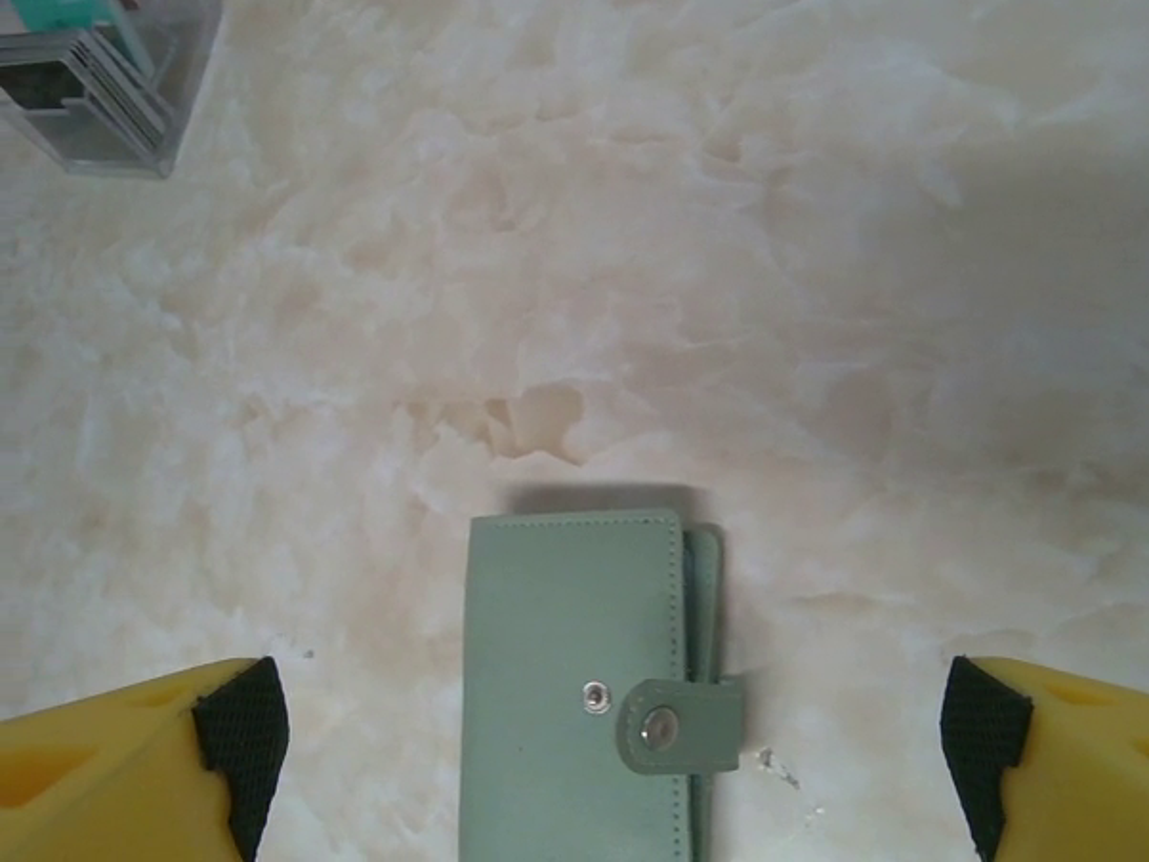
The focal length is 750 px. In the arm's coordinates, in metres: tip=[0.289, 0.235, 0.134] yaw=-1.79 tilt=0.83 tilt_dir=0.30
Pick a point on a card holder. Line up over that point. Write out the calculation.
Card holder: pixel (584, 700)
Going straight down, the gripper lands at: (833, 643)
Offset right in the picture ≈ -0.066 m
Offset up in the picture ≈ -0.016 m
Picture right, in the arm's axes = (cos(yaw), sin(yaw)) = (cos(-1.79), sin(-1.79)) = (-0.217, -0.976)
Picture up, in the arm's axes = (-sin(yaw), cos(yaw)) = (0.976, -0.217)
Move = offset right * picture right + offset up * picture up = -0.066 * (-0.217, -0.976) + (-0.016) * (0.976, -0.217) = (-0.001, 0.068) m
Goal = tip + move = (0.289, 0.235) + (-0.001, 0.068) = (0.288, 0.303) m
Distance to move = sqrt((-0.001)^2 + 0.068^2) = 0.068 m
Lined up before moving (within 0.02 m)? 0.068 >= 0.02, so no
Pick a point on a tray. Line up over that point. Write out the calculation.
Tray: pixel (98, 61)
Going straight down, the gripper lands at: (833, 643)
Offset right in the picture ≈ -0.317 m
Offset up in the picture ≈ 0.263 m
Picture right, in the arm's axes = (cos(yaw), sin(yaw)) = (cos(-1.79), sin(-1.79)) = (-0.217, -0.976)
Picture up, in the arm's axes = (-sin(yaw), cos(yaw)) = (0.976, -0.217)
Move = offset right * picture right + offset up * picture up = -0.317 * (-0.217, -0.976) + 0.263 * (0.976, -0.217) = (0.325, 0.252) m
Goal = tip + move = (0.289, 0.235) + (0.325, 0.252) = (0.614, 0.487) m
Distance to move = sqrt(0.325^2 + 0.252^2) = 0.411 m
Lined up before moving (within 0.02 m)? 0.411 >= 0.02, so no
